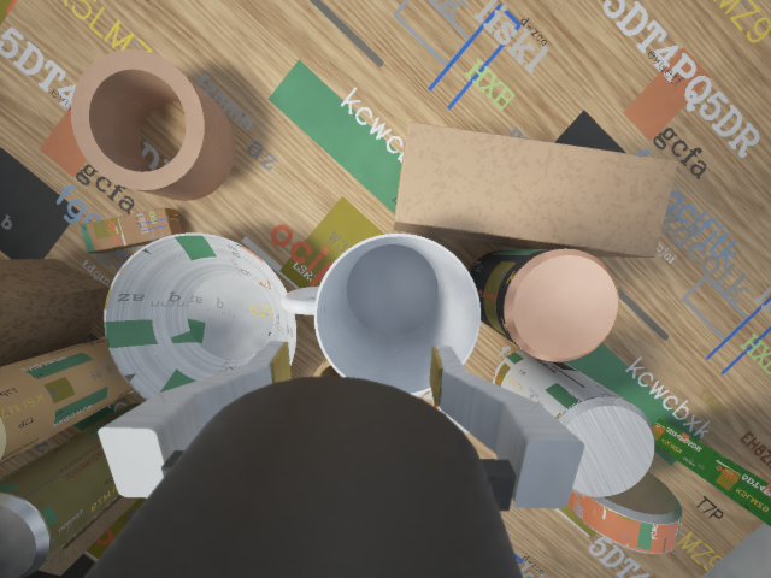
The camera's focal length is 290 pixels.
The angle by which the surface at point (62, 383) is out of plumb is 0°.
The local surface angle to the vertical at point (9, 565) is 90°.
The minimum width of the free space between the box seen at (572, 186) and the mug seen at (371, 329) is 1 centimeter.
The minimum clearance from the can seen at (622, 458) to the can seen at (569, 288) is 3 centimeters.
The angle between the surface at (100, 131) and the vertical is 0°.
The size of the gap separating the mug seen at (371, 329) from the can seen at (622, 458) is 9 centimeters.
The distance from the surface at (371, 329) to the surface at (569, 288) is 18 centimeters.
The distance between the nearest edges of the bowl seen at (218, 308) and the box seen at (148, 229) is 3 centimeters.
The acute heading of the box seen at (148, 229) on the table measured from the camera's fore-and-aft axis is 79°.
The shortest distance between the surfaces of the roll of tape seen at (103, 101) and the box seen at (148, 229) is 1 centimeter.
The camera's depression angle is 83°.
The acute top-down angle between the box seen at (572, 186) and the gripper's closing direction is 6°.
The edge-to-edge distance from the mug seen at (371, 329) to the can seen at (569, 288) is 2 centimeters.
